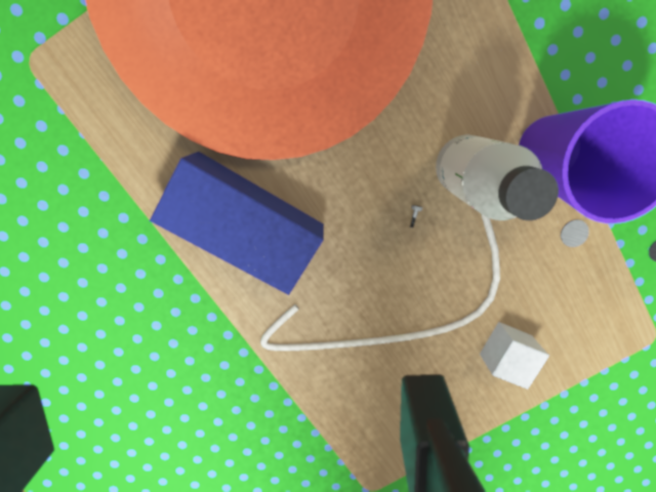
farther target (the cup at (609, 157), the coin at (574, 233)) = The coin
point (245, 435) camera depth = 46 cm
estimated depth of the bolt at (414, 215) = 38 cm
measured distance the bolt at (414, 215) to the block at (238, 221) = 15 cm
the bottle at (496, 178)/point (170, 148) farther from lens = Point (170, 148)
